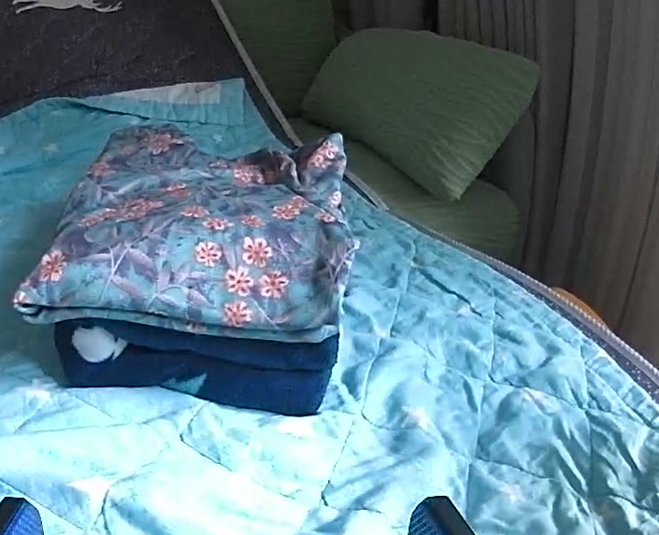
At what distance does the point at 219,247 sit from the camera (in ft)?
1.111

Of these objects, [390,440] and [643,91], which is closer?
[390,440]

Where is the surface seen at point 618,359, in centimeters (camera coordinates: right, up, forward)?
(26.7, -7.3, 48.1)

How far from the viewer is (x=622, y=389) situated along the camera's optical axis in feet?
1.417

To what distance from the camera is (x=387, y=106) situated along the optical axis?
1.034 m

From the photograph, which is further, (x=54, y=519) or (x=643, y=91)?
(x=643, y=91)

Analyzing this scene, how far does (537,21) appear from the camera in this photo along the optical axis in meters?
0.923

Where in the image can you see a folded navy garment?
(213, 372)

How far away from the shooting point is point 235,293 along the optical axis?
0.325 metres

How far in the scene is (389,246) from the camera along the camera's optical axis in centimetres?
66.1

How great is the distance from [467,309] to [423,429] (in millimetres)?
175

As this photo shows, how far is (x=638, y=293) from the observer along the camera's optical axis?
3.097ft

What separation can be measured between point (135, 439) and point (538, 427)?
27.6 centimetres

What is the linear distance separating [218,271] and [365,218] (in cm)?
44.5

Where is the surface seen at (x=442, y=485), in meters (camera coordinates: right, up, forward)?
(0.071, -0.126, 0.324)

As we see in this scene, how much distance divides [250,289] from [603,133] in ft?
2.741

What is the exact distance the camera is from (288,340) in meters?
0.336

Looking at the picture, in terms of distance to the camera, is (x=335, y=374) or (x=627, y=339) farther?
(x=627, y=339)

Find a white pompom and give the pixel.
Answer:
(93,344)

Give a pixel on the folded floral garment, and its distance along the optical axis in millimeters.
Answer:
[195,255], 332 millimeters
